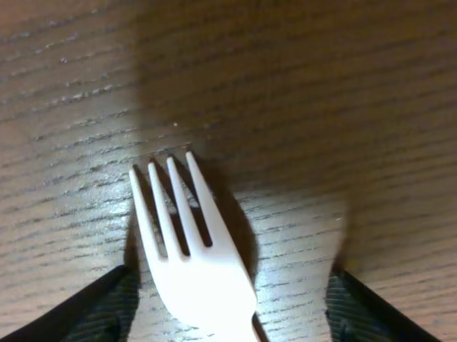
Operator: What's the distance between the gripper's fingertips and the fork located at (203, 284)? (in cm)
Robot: It's 1.4 centimeters.
